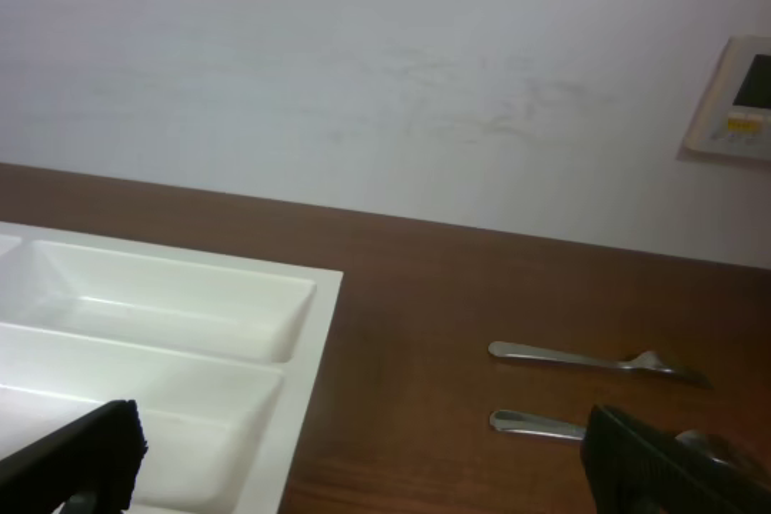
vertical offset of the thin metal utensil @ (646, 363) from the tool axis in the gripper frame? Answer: down: 17.9 centimeters
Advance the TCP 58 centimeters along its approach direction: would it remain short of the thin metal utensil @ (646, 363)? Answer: nope
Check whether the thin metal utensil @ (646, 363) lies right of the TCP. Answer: yep
